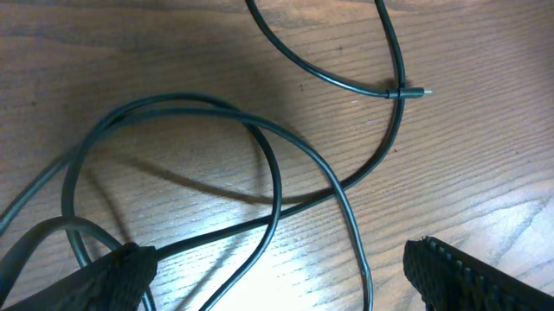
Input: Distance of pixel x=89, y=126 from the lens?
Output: It's about 5.5in away.
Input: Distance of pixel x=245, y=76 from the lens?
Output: It's about 6.4in away.
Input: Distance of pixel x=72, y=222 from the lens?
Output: It's about 5.2in away.
